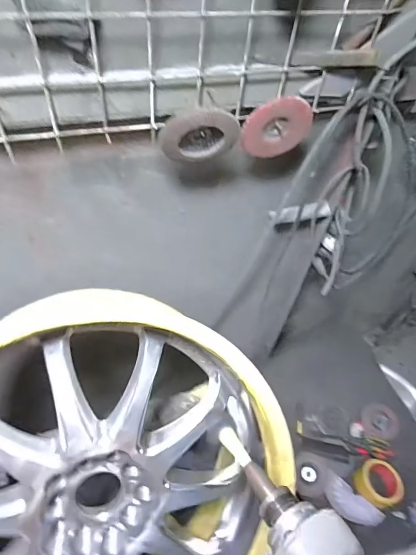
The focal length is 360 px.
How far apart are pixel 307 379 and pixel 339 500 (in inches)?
11.45

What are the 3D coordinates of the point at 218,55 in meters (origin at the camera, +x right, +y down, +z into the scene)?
(0.012, -0.252, 0.414)

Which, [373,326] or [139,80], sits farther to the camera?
[373,326]

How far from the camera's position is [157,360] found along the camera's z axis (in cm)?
44.7

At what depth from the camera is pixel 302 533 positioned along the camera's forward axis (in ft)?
0.77

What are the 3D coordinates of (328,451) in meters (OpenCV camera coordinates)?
(0.290, 0.421, 0.880)

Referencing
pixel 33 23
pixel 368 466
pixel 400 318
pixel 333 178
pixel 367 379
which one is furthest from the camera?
pixel 400 318

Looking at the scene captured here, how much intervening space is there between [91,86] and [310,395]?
0.89 metres

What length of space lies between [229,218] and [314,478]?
0.65 m

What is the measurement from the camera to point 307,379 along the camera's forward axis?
1.00m

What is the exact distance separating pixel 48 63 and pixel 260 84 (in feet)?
0.78

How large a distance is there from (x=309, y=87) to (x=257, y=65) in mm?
82

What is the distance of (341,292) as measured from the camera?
1.13 meters

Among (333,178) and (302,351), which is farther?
(302,351)

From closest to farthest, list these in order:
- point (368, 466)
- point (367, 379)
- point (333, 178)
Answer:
1. point (333, 178)
2. point (368, 466)
3. point (367, 379)

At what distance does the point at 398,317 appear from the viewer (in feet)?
4.34

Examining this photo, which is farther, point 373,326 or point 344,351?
point 373,326

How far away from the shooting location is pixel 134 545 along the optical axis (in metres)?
0.43

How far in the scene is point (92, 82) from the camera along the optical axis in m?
0.37

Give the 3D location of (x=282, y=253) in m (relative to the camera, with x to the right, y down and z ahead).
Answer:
(0.154, -0.049, 0.757)

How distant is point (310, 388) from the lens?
992mm

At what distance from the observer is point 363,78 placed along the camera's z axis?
1.550 feet

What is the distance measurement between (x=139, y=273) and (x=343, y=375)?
2.273ft
